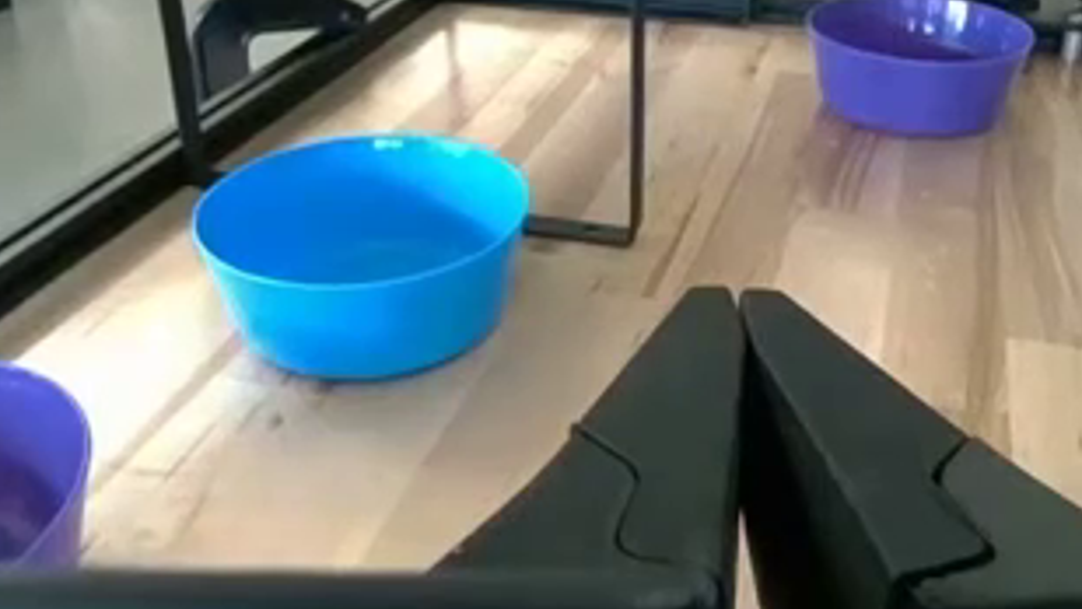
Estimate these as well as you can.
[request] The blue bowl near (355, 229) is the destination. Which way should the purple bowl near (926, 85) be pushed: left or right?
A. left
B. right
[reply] A. left
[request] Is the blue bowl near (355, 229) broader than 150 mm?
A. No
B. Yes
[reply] A. No
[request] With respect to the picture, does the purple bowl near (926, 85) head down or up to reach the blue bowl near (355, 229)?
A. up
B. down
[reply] B. down
